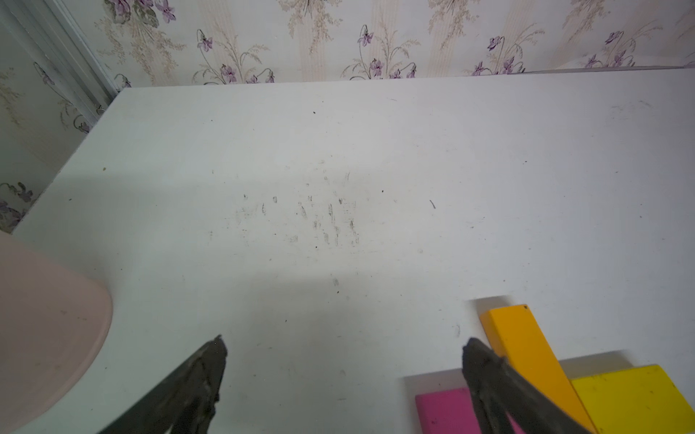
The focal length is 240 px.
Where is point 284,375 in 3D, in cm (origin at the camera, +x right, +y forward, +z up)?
(-3.7, 15.4, -9.6)

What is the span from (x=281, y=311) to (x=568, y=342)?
0.660 feet

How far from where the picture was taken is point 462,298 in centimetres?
18.3

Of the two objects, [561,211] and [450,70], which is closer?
[561,211]

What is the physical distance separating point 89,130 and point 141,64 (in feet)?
0.368

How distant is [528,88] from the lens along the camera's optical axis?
15.01 inches

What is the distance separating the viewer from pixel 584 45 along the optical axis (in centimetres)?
40.1

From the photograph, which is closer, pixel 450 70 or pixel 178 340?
pixel 178 340

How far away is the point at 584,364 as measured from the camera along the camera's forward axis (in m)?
0.160

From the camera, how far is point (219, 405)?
145 millimetres

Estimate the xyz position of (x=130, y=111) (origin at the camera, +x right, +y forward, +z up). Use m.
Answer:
(-0.287, 0.327, 0.129)

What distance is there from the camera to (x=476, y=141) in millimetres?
295

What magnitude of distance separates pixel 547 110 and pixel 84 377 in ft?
1.765

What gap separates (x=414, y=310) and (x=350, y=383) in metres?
0.064

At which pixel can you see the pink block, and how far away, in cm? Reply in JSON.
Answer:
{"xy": [443, 411], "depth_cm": 13.4}

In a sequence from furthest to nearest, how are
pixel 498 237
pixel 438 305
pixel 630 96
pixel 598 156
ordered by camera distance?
pixel 630 96
pixel 598 156
pixel 498 237
pixel 438 305

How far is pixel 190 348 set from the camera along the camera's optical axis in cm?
16.2

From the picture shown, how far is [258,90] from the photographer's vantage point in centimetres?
36.4
